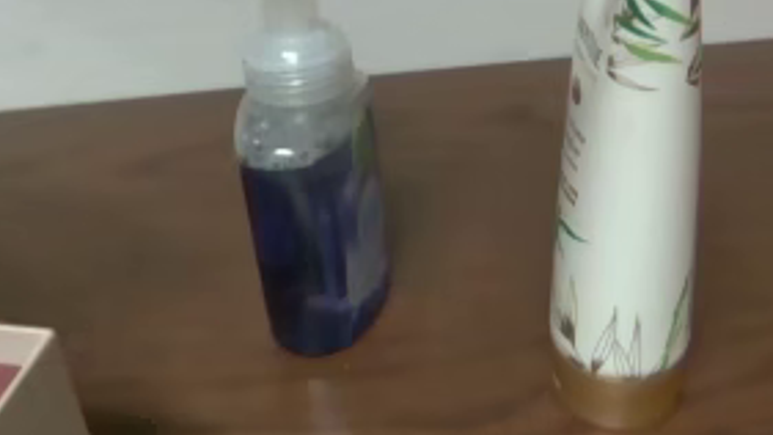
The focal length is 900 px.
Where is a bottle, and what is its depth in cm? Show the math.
Pixel: (306, 133)
Edge pixels: (234, 141), (371, 126)
Size in pixels = sqrt((371 - 234)^2 + (141 - 126)^2) = 138 px
Real size ≈ 5.4 cm
Distance from the camera = focal length * real size / size in pixels = 900 * 5.4 / 138 = 35.2 cm
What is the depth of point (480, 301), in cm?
39.3
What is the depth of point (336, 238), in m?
0.347
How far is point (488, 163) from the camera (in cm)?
49.4
